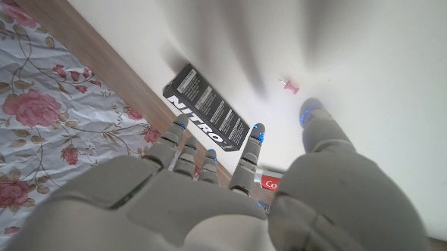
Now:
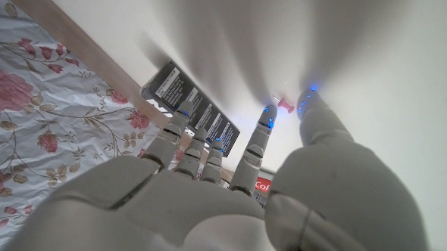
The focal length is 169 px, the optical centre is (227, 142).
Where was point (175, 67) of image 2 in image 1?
[192, 68]
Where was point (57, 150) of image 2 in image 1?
[77, 163]
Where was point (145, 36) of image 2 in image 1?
[167, 44]
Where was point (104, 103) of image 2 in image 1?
[121, 120]
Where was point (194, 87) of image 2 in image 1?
[208, 85]
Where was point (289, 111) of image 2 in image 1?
[295, 92]
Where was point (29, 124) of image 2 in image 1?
[55, 138]
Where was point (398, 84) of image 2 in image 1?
[383, 46]
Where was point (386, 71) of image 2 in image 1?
[371, 37]
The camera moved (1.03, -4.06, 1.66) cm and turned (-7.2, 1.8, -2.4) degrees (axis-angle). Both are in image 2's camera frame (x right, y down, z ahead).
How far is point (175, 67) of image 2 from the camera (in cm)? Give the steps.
Match in image 1: (192, 68)
Lens distortion: small, but non-square pixels can throw off triangulation
Depth by eye ~ 19.1 cm
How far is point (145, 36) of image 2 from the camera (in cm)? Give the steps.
Match in image 1: (167, 44)
Lens distortion: small, but non-square pixels can throw off triangulation
Depth by eye ~ 17.9 cm
